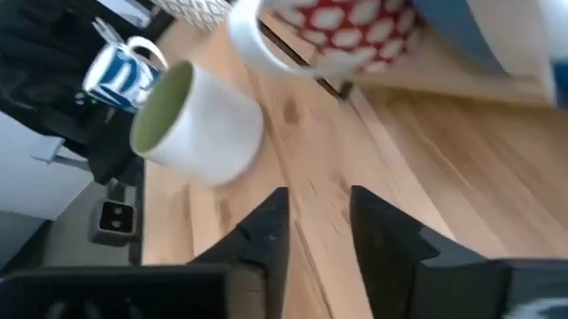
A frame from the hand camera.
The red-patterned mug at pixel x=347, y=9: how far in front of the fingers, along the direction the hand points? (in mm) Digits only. 61
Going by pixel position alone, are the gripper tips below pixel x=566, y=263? no
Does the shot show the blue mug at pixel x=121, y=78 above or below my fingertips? above
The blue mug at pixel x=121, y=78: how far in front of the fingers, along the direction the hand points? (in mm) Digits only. 317
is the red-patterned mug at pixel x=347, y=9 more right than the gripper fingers yes
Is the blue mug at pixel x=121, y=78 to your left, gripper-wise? yes
